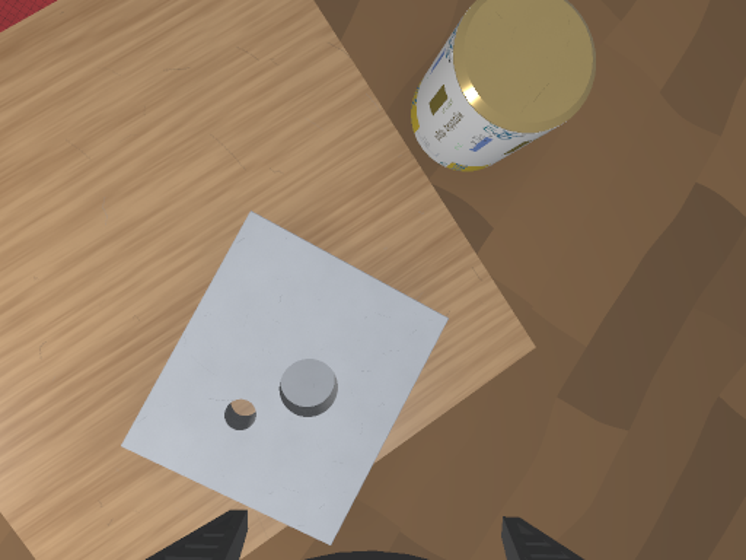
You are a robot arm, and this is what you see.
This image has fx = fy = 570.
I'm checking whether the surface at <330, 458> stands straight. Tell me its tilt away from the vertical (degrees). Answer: 90
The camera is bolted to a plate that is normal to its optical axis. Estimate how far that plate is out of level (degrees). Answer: 8
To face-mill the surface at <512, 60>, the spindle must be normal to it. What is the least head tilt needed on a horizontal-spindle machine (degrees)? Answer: 90
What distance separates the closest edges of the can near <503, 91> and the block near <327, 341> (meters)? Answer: 0.089
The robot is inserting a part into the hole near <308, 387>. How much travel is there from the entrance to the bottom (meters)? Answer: 0.028
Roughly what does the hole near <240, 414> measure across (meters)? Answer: 0.018
